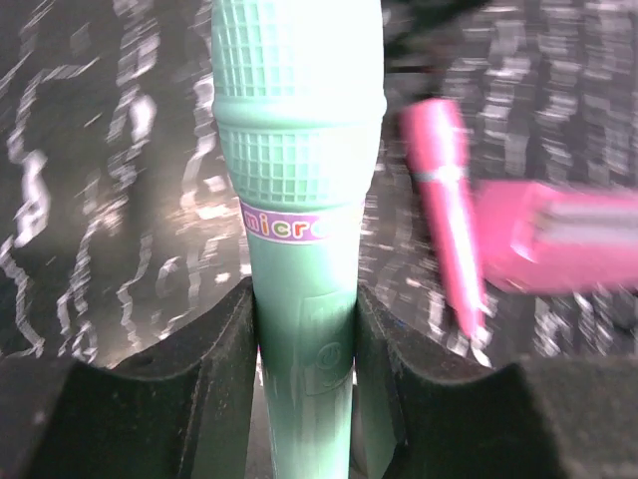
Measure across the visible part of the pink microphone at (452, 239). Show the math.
Real span ~ 23.3 cm
Opposite edges: (427, 99), (471, 337)
Span in the image = sqrt((471 - 427)**2 + (337 - 99)**2) = 242 px
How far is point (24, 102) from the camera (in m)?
0.222
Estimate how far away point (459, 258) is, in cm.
36.6
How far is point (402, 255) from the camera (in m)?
0.363
